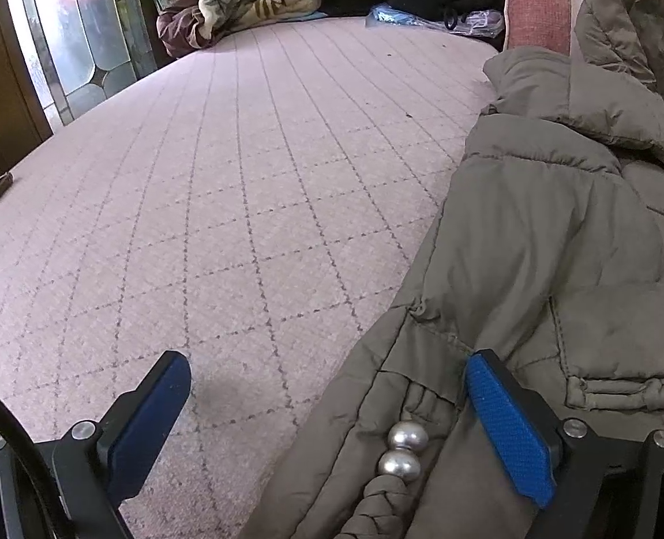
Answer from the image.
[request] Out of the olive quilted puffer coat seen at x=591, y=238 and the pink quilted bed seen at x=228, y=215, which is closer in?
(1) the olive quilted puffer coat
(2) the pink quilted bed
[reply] (1) the olive quilted puffer coat
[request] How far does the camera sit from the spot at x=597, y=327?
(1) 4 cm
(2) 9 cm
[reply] (2) 9 cm
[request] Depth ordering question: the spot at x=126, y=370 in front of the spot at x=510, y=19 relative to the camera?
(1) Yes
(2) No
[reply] (1) Yes
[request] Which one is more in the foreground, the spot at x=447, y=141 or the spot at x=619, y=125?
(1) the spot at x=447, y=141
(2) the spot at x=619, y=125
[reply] (2) the spot at x=619, y=125
